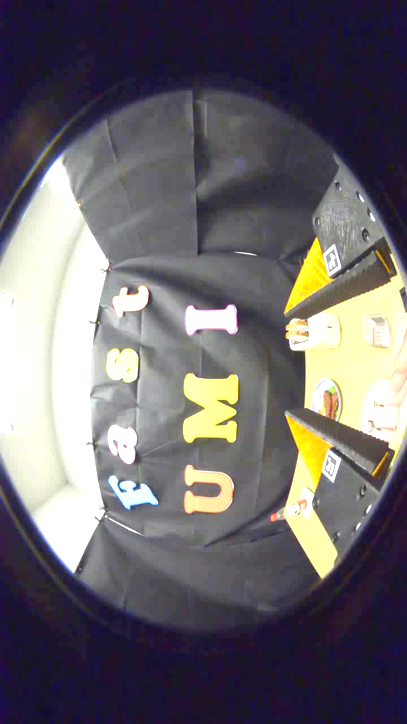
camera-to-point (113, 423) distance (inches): 33.1
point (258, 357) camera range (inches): 34.5
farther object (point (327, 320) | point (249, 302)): point (249, 302)
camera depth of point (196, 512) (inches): 28.7
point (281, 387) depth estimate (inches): 33.0
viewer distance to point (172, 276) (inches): 37.4
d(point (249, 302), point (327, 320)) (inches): 22.0
